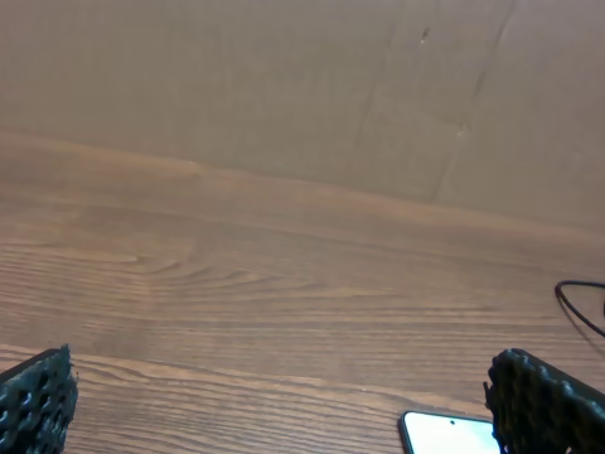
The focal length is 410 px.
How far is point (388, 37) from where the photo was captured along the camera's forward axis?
550 mm

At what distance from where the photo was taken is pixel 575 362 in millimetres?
398

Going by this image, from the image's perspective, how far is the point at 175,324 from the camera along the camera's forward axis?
0.320 m

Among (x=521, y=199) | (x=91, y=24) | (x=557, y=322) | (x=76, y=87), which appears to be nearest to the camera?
(x=557, y=322)

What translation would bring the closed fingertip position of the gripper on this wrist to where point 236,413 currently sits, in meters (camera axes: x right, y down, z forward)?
(-0.035, 0.089, 0.172)

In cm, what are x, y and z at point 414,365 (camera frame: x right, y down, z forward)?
(9.1, 11.4, 34.5)

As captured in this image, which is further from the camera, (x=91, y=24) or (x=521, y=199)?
(x=521, y=199)

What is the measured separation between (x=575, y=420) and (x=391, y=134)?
22.48 inches

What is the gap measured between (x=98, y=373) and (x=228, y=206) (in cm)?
27.5

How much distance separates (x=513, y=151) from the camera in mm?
643

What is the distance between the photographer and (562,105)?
2.019 ft

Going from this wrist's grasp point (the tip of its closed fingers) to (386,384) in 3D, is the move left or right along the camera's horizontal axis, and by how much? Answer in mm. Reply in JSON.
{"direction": "right", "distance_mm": 72}

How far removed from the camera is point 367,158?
0.627 metres

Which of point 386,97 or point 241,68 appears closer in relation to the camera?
point 241,68

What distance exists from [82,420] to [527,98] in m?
0.657

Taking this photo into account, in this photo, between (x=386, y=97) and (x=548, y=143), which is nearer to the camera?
(x=386, y=97)

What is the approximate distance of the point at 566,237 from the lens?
2.171ft

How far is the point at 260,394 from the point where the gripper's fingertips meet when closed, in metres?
0.208

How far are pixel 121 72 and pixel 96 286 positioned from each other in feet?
1.107

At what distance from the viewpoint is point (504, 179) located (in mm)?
665

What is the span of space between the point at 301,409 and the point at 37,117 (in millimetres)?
543

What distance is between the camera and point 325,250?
469 mm

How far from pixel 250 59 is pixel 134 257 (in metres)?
0.317

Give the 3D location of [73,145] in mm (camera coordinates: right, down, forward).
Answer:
(-326, -116, 557)

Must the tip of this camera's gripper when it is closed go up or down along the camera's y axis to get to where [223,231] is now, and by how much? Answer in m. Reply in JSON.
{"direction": "up", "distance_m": 0.029}

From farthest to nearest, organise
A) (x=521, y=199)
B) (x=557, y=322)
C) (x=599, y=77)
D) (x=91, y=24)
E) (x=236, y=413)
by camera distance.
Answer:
(x=521, y=199) > (x=599, y=77) > (x=91, y=24) > (x=557, y=322) > (x=236, y=413)

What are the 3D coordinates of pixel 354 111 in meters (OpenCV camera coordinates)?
(0.073, -0.164, 0.592)
